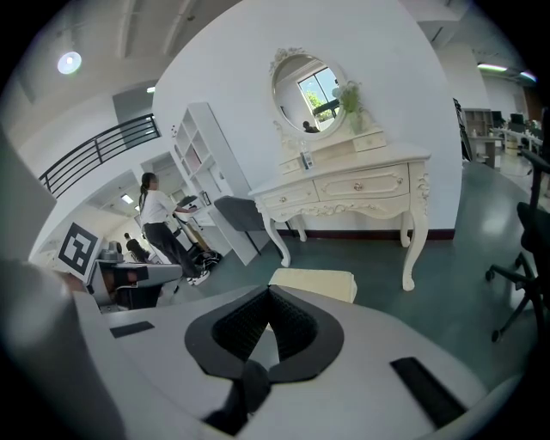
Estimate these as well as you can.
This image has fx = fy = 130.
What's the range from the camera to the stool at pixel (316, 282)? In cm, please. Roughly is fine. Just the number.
47

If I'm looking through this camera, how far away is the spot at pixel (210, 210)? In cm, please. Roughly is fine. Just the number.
115

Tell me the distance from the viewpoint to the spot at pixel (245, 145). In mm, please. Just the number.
1173

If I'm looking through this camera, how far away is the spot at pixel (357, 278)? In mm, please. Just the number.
774

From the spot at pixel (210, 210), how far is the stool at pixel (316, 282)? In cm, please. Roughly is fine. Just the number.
108

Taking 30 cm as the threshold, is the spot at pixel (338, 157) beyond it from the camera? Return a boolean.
True

